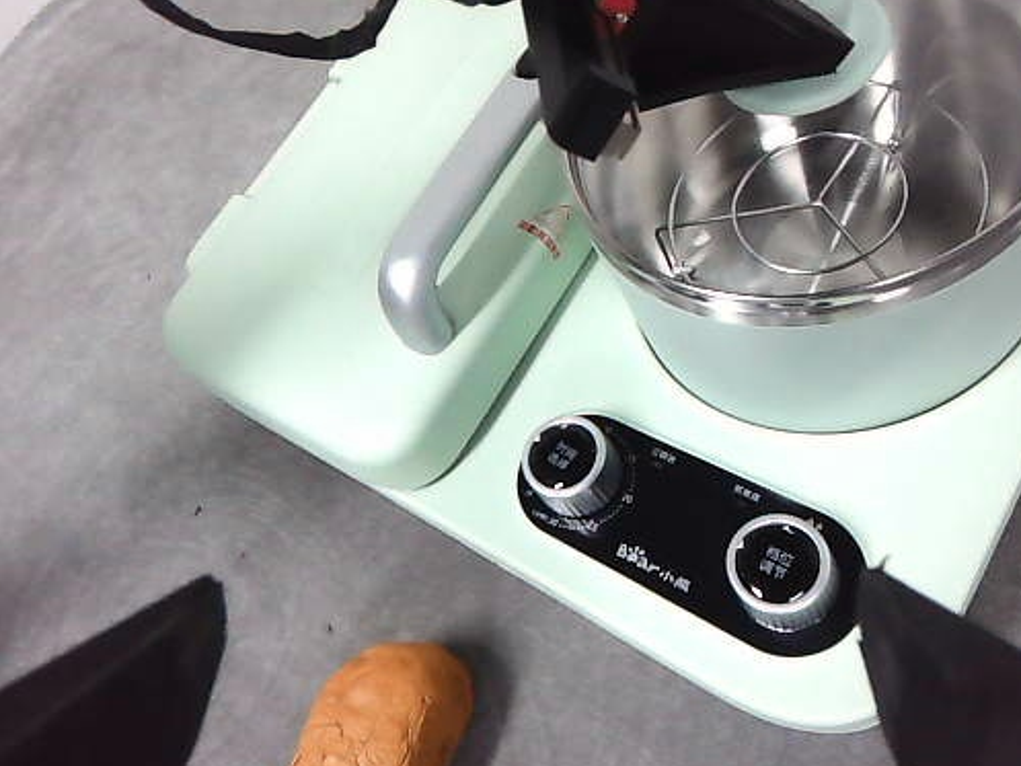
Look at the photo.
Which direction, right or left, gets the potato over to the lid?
Right.
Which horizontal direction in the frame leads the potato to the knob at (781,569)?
Right.
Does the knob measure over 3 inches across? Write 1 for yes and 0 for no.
0
